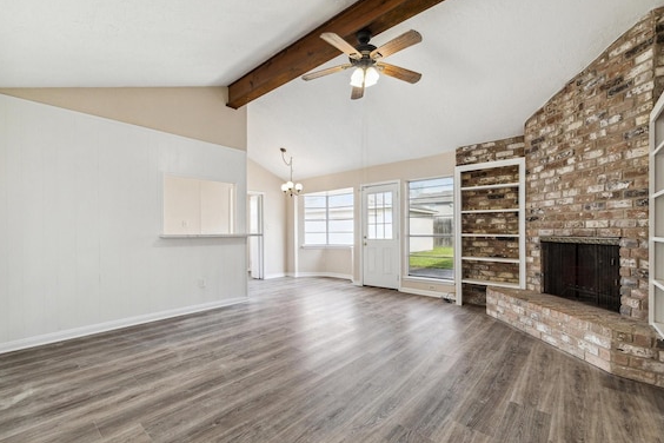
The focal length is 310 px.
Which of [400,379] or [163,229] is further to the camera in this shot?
[163,229]

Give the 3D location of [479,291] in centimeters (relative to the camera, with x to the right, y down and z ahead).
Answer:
(232, 111, 491)

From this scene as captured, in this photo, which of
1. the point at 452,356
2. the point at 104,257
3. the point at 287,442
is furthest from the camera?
the point at 104,257

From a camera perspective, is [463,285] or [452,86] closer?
[452,86]

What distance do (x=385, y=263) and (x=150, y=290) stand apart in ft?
13.4

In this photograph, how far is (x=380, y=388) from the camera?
2281 millimetres

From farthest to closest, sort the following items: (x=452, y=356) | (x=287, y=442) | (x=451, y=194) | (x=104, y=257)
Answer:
(x=451, y=194) > (x=104, y=257) > (x=452, y=356) > (x=287, y=442)

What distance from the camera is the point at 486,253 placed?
488 centimetres

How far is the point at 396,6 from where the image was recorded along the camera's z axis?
8.60 feet

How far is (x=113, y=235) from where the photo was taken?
11.6ft

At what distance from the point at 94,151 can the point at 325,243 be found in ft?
17.5

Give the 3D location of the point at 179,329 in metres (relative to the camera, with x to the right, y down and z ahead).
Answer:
(-1.79, 1.27, 3.56)

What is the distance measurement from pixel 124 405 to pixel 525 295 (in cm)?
421

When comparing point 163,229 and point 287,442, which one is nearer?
point 287,442

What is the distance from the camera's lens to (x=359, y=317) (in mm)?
4133

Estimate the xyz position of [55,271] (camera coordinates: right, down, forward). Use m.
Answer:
(-2.87, 0.52, 3.14)

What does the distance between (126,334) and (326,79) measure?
3996 mm

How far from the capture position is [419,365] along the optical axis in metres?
2.66

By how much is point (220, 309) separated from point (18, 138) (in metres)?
2.96

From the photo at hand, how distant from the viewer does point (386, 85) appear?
420 cm

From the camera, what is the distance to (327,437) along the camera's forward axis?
5.67 ft

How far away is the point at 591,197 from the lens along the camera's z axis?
3.25m

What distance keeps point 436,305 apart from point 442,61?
3.35m
